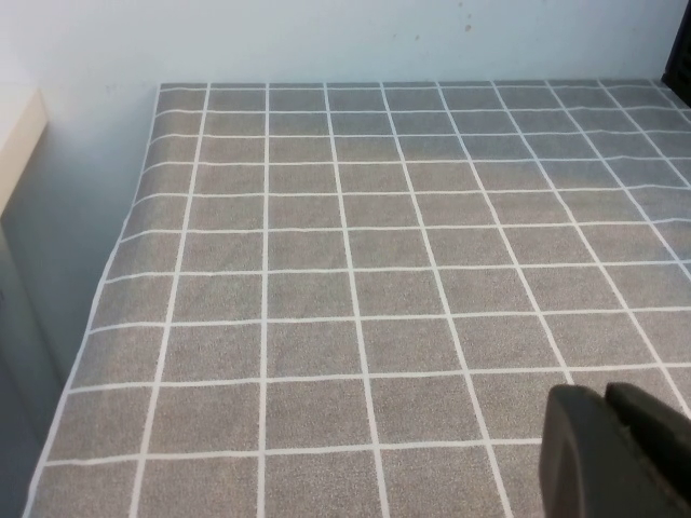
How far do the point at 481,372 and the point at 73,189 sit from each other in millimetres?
462

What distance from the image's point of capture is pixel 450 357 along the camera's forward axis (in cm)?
33.2

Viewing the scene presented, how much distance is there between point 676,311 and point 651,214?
98 millimetres

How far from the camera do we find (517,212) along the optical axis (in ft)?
1.43

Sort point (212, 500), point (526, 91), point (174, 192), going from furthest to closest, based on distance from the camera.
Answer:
point (526, 91), point (174, 192), point (212, 500)

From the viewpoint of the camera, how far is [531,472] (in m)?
0.28

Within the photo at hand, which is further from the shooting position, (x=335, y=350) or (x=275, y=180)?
(x=275, y=180)

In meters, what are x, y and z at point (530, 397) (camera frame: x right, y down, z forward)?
(0.091, 0.062, 0.314)

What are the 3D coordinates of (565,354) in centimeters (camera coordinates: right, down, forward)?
(11.5, 4.5, 33.7)

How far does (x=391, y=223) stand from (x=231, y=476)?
20.1cm

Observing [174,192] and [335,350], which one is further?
[174,192]

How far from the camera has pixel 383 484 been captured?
27.6 cm

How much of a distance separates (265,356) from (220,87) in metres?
0.32

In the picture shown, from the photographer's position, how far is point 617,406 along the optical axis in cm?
10.0

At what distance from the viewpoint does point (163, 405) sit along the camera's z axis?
302 mm

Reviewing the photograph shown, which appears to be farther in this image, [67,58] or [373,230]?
[67,58]

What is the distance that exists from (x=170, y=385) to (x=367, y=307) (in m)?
0.11

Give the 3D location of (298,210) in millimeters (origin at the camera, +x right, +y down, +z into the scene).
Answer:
(-28, -37, 427)

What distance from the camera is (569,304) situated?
0.37 m

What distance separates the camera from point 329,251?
15.54 inches

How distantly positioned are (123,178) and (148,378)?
0.36 meters

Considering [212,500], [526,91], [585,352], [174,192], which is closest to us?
[212,500]

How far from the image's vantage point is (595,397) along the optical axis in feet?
0.34
